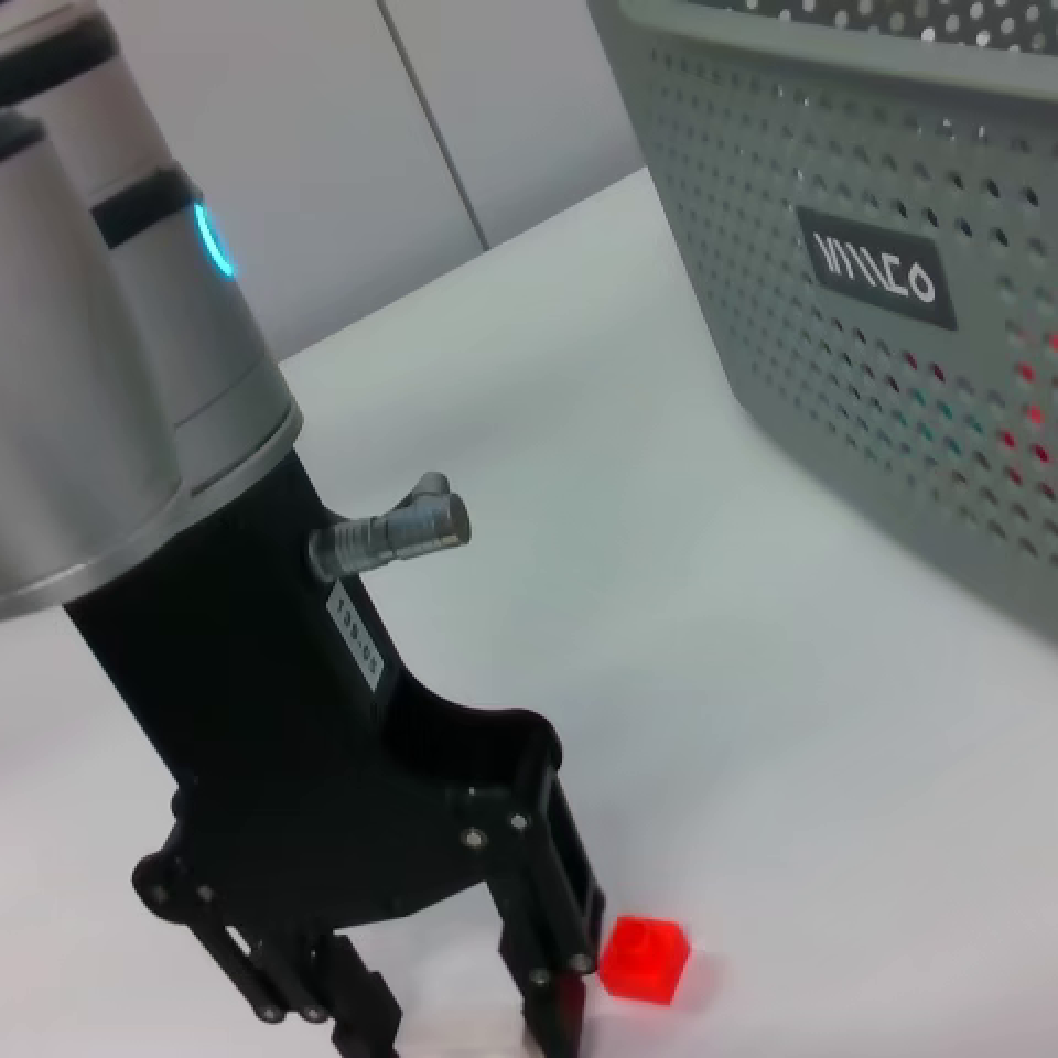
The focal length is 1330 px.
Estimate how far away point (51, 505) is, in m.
0.17
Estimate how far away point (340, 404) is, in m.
0.61
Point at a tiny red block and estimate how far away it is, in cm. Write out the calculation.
Location: (644, 957)
Edges: (632, 998), (656, 920)
Size in pixels = sqrt((656 - 632)**2 + (998 - 920)**2) = 82 px
Physical size ~ 1.7 cm
Depth = focal length * physical size / size in pixels = 1330 * 1.7 / 82 = 27.6 cm
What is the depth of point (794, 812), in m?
0.32
